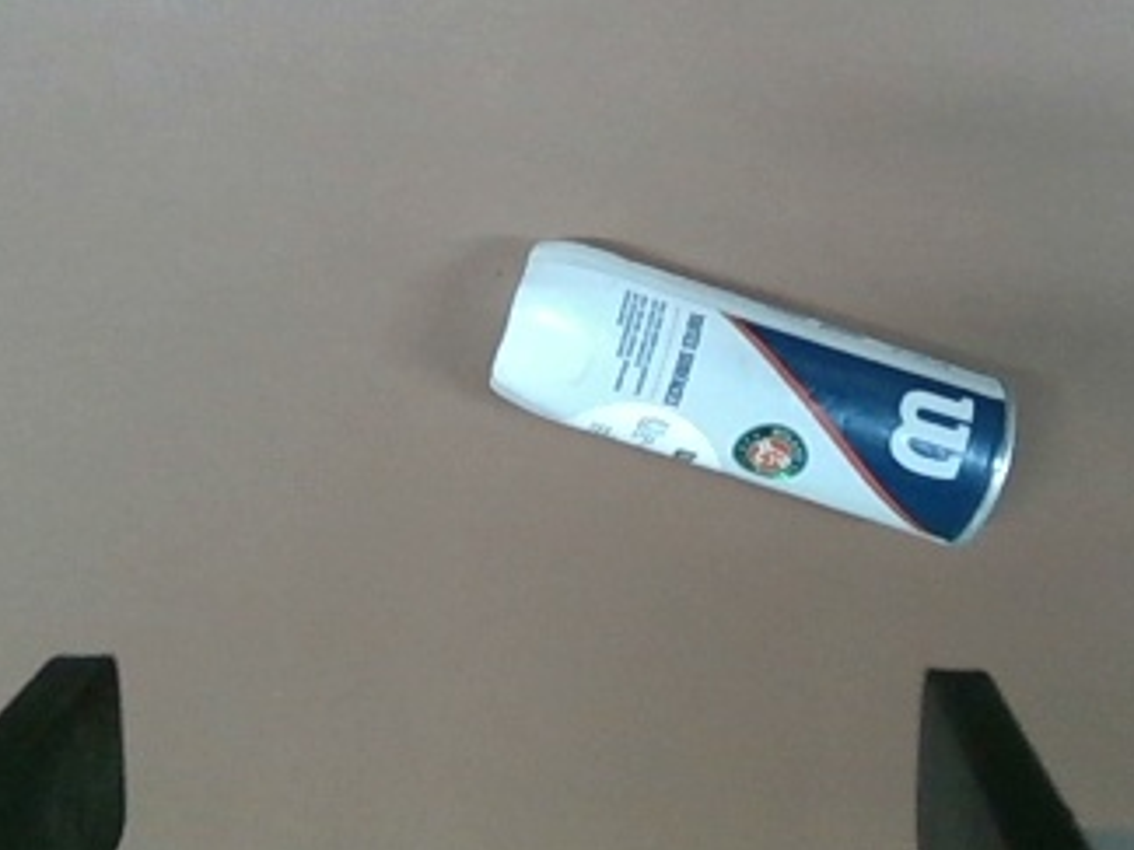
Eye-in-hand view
The toppled can at column 754, row 393 — depth? -> Measured from the camera, the toppled can at column 754, row 393 is 545mm away.
Please, the length of the toppled can at column 754, row 393? -> Based on the photo, the length of the toppled can at column 754, row 393 is estimated at 214mm.
For the toppled can at column 754, row 393, is its width over 40mm? Answer yes or no. -> yes
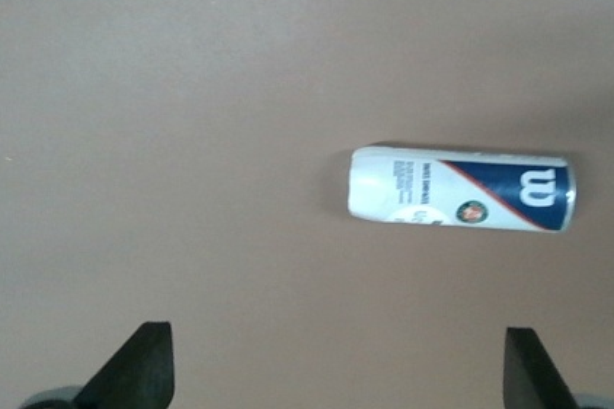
The can at column 459, row 188 — depth? -> Measured from the camera, the can at column 459, row 188 is 529mm away.
Please, the length of the can at column 459, row 188? -> Based on the photo, the length of the can at column 459, row 188 is estimated at 215mm.
For the can at column 459, row 188, is its width over 100mm? Answer yes or no. -> no
